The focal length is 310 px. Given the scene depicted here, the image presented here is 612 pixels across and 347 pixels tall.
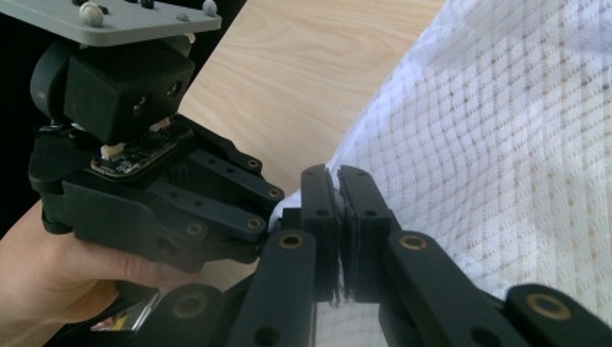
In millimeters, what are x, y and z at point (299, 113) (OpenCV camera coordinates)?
(-4, -47, 245)

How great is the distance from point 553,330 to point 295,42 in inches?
10.85

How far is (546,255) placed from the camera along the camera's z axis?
124 millimetres

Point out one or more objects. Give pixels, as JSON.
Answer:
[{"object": "mesh", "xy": [507, 145]}]

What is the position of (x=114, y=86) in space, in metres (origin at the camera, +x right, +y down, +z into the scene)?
(-0.068, -0.031, 0.111)

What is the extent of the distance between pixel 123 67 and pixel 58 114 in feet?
0.12

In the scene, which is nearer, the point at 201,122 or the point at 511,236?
the point at 511,236

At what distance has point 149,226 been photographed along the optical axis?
0.359 feet

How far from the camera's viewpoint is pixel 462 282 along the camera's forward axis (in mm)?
55

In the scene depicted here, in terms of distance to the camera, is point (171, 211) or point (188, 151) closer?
point (171, 211)

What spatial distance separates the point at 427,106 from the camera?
0.504ft

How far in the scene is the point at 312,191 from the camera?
88 millimetres

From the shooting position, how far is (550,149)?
0.433 ft

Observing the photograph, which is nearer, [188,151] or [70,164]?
[70,164]

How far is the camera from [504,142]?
0.473 ft

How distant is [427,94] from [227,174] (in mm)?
104

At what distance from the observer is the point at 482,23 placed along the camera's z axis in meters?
0.14

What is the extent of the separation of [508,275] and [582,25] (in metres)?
0.11
